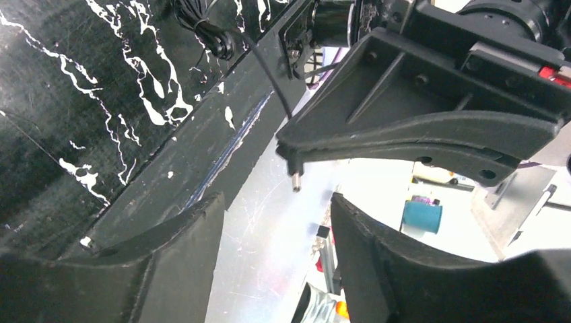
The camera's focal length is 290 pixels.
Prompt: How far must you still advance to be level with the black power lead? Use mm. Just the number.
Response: 149

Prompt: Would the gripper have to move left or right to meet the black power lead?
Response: left

